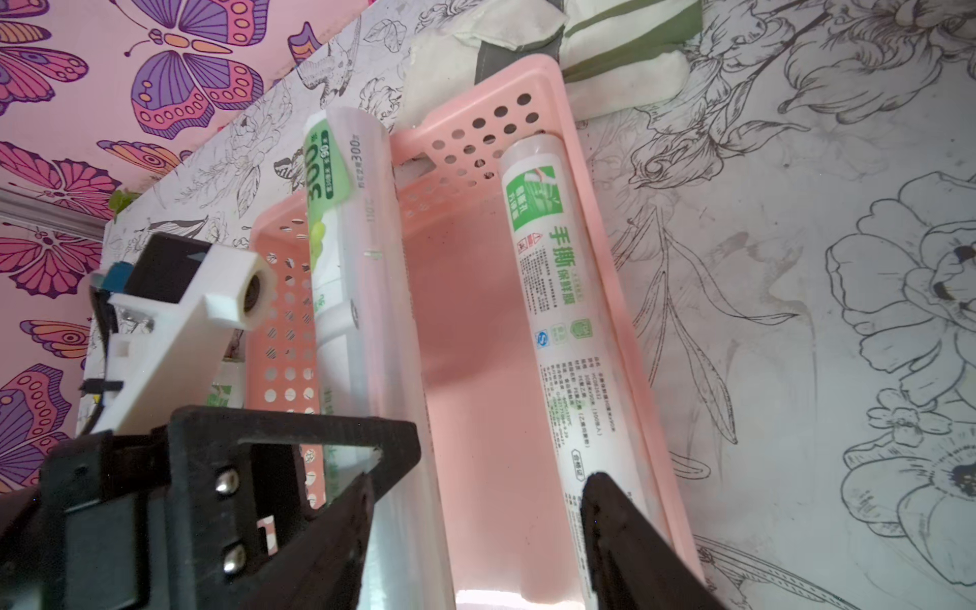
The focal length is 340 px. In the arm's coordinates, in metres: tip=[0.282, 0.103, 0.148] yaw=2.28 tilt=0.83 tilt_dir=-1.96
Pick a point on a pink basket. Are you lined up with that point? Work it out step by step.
Pink basket: pixel (465, 328)
Spot straight below the gripper: (562, 448)
Error right in the picture ≈ -0.079 m
Error up in the picture ≈ 0.071 m
Picture right, in the arm's axes = (cos(yaw), sin(yaw)) = (cos(2.28), sin(2.28)) = (-0.651, 0.759)
Picture up, in the arm's axes = (-sin(yaw), cos(yaw)) = (-0.759, -0.651)
Move = error right * picture right + error up * picture up = -0.079 * (-0.651, 0.759) + 0.071 * (-0.759, -0.651) = (-0.002, -0.106) m
Goal = tip + move = (0.282, 0.103) + (-0.002, -0.106) = (0.280, -0.003) m
Distance to move = sqrt((-0.002)^2 + (-0.106)^2) = 0.106 m
Lined up (within 0.02 m)? 0.106 >= 0.02, so no
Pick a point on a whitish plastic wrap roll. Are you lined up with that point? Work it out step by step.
Whitish plastic wrap roll: pixel (358, 264)
Spot straight below the gripper: (562, 448)
Error right in the picture ≈ -0.076 m
Error up in the picture ≈ 0.081 m
Picture right, in the arm's axes = (cos(yaw), sin(yaw)) = (cos(2.28), sin(2.28)) = (-0.651, 0.759)
Picture up, in the arm's axes = (-sin(yaw), cos(yaw)) = (-0.759, -0.651)
Move = error right * picture right + error up * picture up = -0.076 * (-0.651, 0.759) + 0.081 * (-0.759, -0.651) = (-0.012, -0.110) m
Goal = tip + move = (0.282, 0.103) + (-0.012, -0.110) = (0.270, -0.007) m
Distance to move = sqrt((-0.012)^2 + (-0.110)^2) = 0.111 m
Lined up (within 0.02 m)? 0.111 >= 0.02, so no
